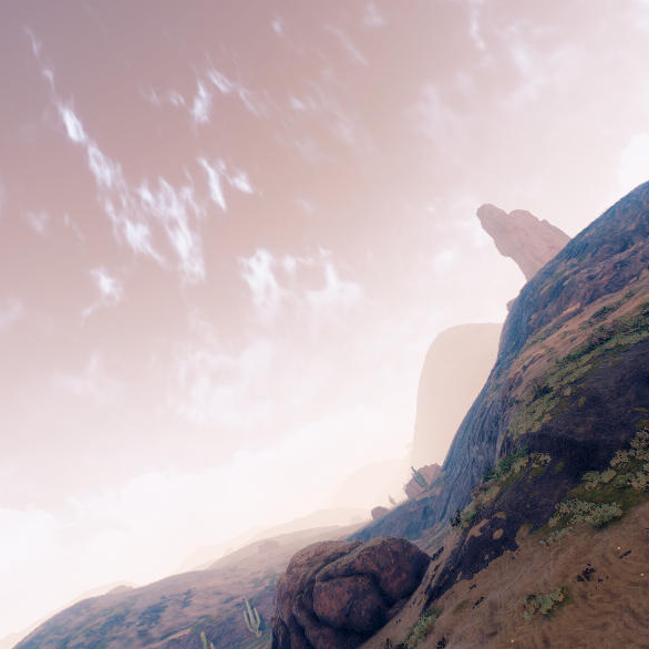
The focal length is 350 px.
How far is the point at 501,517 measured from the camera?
14.1 meters

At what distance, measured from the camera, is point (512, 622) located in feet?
29.7

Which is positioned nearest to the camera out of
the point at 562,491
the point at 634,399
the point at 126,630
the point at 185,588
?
the point at 562,491

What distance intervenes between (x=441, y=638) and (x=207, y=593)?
69783 mm

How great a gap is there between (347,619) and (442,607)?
643 cm

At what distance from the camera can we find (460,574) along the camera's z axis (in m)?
13.5

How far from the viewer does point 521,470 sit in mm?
15645

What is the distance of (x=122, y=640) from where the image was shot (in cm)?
5307

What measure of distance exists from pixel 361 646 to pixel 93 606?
82.9 m

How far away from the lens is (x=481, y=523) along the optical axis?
14699 millimetres

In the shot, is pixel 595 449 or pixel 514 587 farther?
pixel 595 449

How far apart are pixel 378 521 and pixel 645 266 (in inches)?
2036

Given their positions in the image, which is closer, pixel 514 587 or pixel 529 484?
pixel 514 587

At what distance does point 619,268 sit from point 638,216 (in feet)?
42.1

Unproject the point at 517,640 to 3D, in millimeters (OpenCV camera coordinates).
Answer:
(4582, 7511, 8119)

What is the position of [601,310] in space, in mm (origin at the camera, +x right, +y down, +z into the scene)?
(23196, -1058, 29324)

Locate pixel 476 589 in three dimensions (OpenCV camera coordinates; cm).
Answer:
(531, 927, 1201)

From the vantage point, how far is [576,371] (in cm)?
1781

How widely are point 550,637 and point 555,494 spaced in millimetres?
6681

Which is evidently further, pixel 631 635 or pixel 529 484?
pixel 529 484

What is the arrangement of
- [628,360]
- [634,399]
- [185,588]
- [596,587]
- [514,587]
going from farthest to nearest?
[185,588] > [628,360] > [634,399] > [514,587] > [596,587]

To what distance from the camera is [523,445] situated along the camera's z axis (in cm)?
1710

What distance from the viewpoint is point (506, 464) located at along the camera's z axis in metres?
16.6
